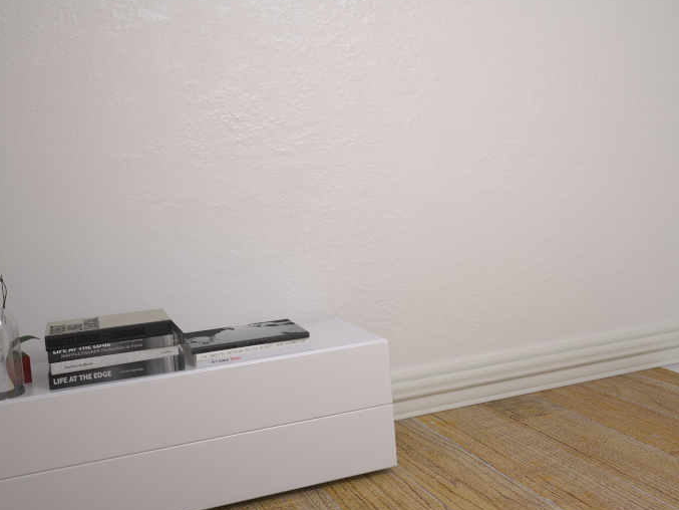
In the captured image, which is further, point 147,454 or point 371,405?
point 371,405

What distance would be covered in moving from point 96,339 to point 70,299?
1.60ft

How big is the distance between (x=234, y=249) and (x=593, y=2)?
1.75m

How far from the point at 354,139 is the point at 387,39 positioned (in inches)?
15.2

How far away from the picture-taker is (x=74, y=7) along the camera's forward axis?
2880 mm

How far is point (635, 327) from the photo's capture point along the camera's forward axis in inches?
144

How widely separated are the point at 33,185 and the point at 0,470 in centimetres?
90

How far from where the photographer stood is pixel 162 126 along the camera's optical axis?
2.99 metres

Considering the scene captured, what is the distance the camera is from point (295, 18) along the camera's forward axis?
10.2 feet

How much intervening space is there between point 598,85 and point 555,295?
874 millimetres

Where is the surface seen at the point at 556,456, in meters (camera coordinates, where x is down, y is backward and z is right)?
(0.64, -2.78, 0.69)

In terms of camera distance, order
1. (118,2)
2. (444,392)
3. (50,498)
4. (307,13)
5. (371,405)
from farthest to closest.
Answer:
1. (444,392)
2. (307,13)
3. (118,2)
4. (371,405)
5. (50,498)

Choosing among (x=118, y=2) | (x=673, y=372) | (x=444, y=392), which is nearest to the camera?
(x=118, y=2)

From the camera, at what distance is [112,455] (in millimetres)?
2510

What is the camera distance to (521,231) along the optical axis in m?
3.45

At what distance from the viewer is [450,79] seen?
3.30m

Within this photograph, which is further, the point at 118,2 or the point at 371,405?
the point at 118,2

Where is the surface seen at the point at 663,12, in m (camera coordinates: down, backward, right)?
(-1.02, -3.59, 1.36)

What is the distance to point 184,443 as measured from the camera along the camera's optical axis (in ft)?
8.42

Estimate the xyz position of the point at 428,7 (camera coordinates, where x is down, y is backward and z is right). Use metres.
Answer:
(-0.92, -3.25, 0.33)

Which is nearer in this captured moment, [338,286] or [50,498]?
[50,498]

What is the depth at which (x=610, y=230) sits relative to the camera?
358cm

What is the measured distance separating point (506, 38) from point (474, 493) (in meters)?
1.74
